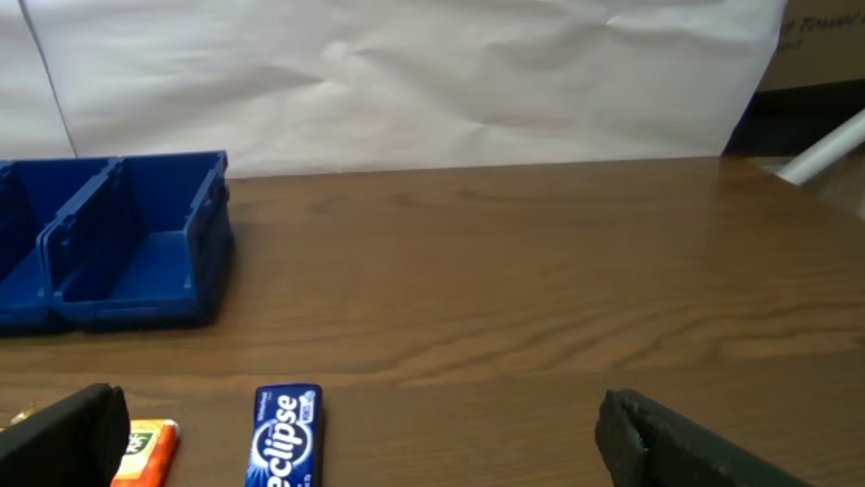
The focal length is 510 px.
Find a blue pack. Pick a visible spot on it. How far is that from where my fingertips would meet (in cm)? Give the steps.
Where the fingertips would meet: at (369, 390), depth: about 9.9 cm
Blue pack: at (282, 484), depth: about 24.5 cm
Ahead = object depth - fingertip depth = 24.5 - 9.9 = 14.6 cm
Right of the fingertips: about -4.2 cm
Down from the fingertips: about 9.1 cm
Distance = sqrt(ahead^2 + right^2 + down^2) = sqrt(14.6^2 + (-4.2)^2 + 9.1^2) = 17.7 cm
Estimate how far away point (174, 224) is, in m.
0.497
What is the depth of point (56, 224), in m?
0.353
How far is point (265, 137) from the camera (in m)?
0.596
